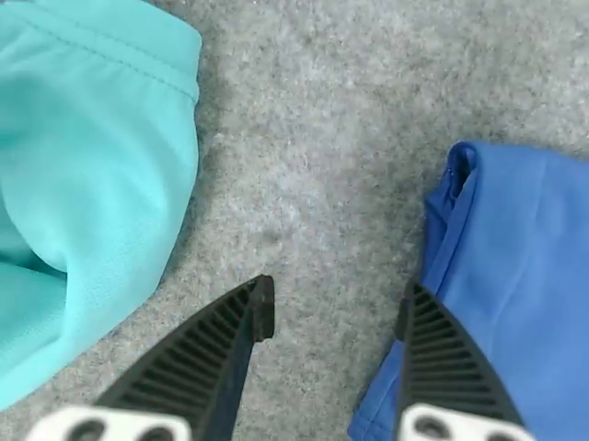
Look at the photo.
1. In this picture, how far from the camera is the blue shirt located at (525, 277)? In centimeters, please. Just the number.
19.6
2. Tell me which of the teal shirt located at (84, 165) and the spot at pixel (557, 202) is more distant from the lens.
spot at pixel (557, 202)
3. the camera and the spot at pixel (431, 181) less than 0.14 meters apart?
No
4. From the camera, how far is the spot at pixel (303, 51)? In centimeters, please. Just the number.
19.4
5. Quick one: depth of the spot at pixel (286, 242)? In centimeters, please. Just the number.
20.6
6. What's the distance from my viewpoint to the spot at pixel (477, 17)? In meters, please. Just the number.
0.202
